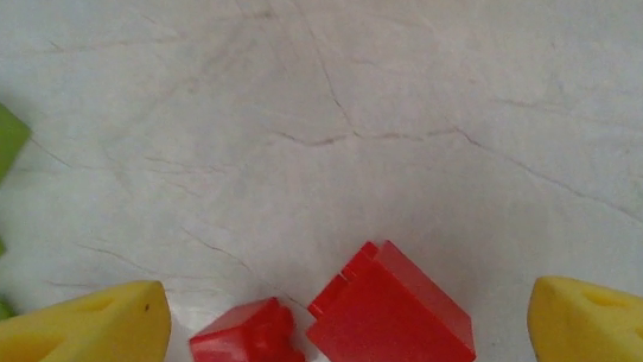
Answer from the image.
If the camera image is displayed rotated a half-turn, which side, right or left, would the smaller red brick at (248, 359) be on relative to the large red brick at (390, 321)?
right
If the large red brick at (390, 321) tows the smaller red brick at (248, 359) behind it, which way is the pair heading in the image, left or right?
right
